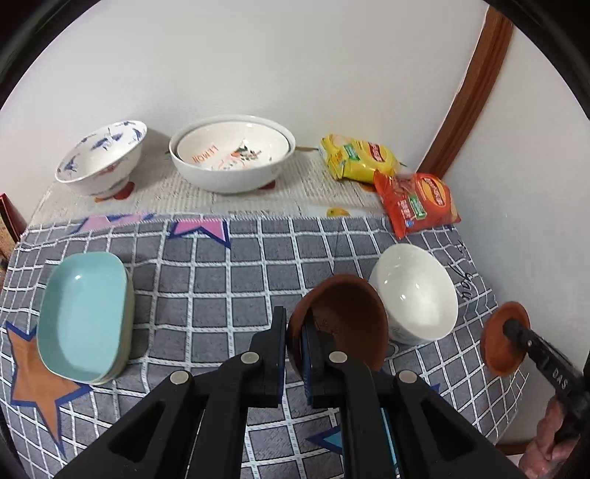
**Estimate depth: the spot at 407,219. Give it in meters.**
0.314 meters.

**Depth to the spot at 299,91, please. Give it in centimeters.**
35.1 centimeters.

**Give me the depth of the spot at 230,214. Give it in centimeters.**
29.0 centimeters.

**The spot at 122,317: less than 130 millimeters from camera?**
Nope.

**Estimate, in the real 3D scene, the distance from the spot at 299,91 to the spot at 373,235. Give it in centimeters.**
30.4 centimeters.

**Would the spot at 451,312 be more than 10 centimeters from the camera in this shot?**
Yep.

